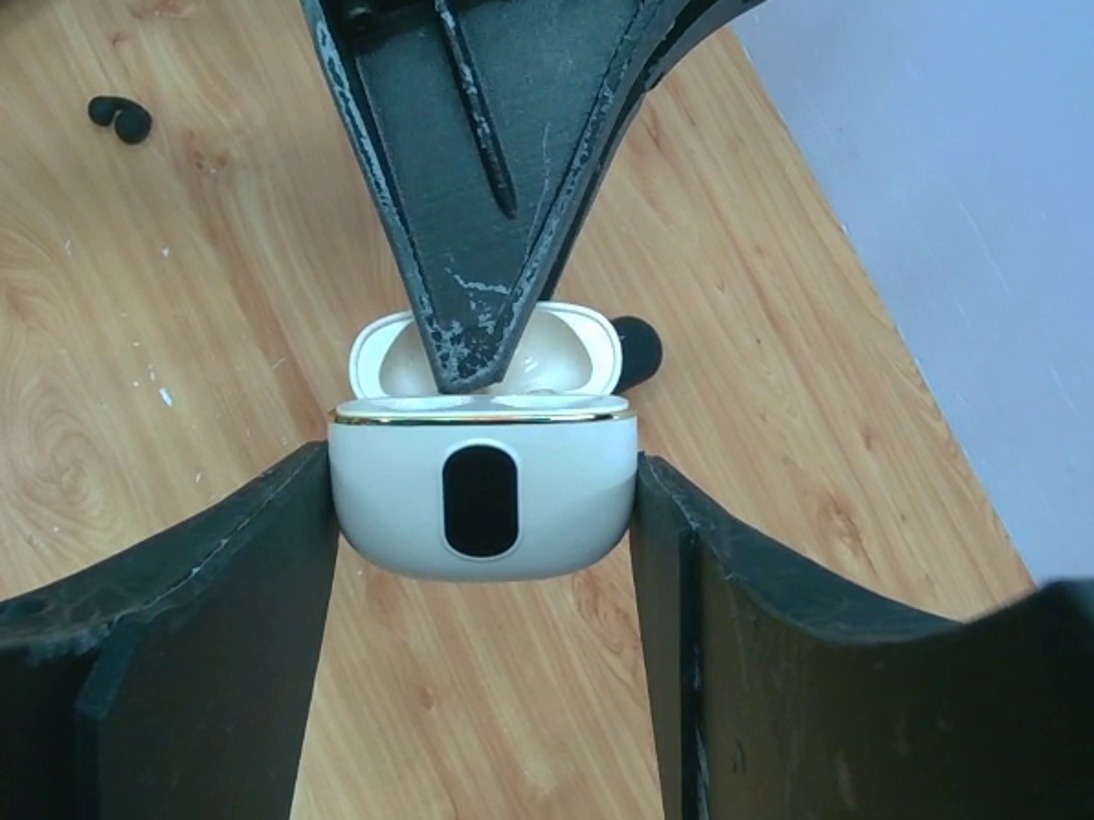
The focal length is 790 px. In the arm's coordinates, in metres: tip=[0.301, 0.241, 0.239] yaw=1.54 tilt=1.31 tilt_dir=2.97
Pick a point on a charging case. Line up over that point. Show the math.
Charging case: at (535, 518)
Going straight down, the gripper lands at: (483, 470)
Error right in the picture ≈ -0.001 m
Error up in the picture ≈ -0.013 m
Picture right, in the arm's axes = (cos(yaw), sin(yaw)) = (cos(1.54), sin(1.54)) = (0.031, 1.000)
Picture up, in the arm's axes = (-sin(yaw), cos(yaw)) = (-1.000, 0.031)
Move = error right × picture right + error up × picture up = -0.001 × (0.031, 1.000) + (-0.013) × (-1.000, 0.031) = (0.013, -0.001) m
New position = tip + move = (0.301, 0.241) + (0.013, -0.001) = (0.314, 0.240) m
Distance to move = √(0.013² + (-0.001)²) = 0.013 m
Lined up before moving (within 0.02 m)? 0.013 < 0.02, so yes
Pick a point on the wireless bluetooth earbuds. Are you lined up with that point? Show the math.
Wireless bluetooth earbuds: at (120, 118)
Going straight down, the gripper lands at: (483, 470)
Error right in the picture ≈ -0.093 m
Error up in the picture ≈ 0.211 m
Picture right, in the arm's axes = (cos(yaw), sin(yaw)) = (cos(1.54), sin(1.54)) = (0.031, 1.000)
Picture up, in the arm's axes = (-sin(yaw), cos(yaw)) = (-1.000, 0.031)
Move = error right × picture right + error up × picture up = -0.093 × (0.031, 1.000) + 0.211 × (-1.000, 0.031) = (-0.214, -0.086) m
New position = tip + move = (0.301, 0.241) + (-0.214, -0.086) = (0.087, 0.155) m
Distance to move = √((-0.214)² + (-0.086)²) = 0.231 m
Lined up (within 0.02 m)? 0.231 ≥ 0.02, so no
